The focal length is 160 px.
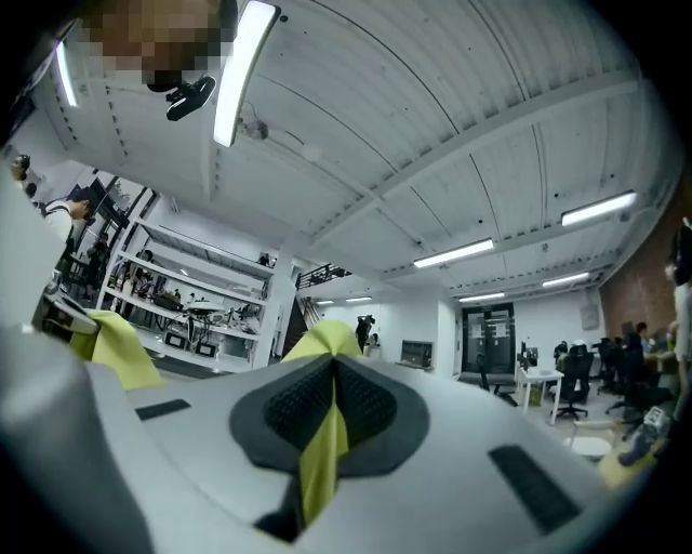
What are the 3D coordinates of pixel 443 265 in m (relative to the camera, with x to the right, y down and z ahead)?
(1.842, -0.185, 2.495)

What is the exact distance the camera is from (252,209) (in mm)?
2401

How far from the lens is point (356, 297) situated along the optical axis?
5816 mm

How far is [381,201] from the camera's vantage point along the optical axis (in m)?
1.639

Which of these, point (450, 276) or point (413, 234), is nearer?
point (413, 234)

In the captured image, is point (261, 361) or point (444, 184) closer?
point (444, 184)

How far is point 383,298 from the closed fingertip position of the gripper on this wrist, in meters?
5.340

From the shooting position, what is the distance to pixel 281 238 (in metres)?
2.629

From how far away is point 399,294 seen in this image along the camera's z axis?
4.744m

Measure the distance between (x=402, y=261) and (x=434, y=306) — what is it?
1663 millimetres

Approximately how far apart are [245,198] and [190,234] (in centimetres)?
526.4

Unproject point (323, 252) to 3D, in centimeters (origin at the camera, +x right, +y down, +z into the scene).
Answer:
(-24.5, -45.7, 309.7)

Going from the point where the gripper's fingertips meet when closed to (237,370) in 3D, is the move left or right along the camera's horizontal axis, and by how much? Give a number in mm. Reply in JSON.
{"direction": "left", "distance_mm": 1102}

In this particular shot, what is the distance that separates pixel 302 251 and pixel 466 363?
20.783ft

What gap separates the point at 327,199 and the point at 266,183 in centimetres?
83.5

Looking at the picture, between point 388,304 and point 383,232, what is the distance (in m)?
3.053

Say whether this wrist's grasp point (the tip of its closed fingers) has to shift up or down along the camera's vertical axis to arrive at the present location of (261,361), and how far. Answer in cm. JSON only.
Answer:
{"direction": "down", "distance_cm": 115.5}

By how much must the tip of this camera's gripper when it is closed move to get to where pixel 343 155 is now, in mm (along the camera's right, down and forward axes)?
(77, -1286, 1326)

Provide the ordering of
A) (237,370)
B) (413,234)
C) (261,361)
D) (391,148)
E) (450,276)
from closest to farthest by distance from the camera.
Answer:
(391,148) → (237,370) → (261,361) → (413,234) → (450,276)

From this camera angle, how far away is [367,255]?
10.843ft

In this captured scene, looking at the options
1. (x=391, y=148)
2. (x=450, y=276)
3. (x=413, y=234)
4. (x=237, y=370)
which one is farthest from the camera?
(x=450, y=276)

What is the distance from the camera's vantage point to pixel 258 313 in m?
2.223

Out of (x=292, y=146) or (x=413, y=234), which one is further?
(x=413, y=234)

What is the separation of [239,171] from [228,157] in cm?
23.4

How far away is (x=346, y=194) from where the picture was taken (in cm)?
190.9

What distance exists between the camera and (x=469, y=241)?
2.201 meters

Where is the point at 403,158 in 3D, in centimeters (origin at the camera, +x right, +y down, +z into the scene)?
(66.4, -116.4, 133.4)
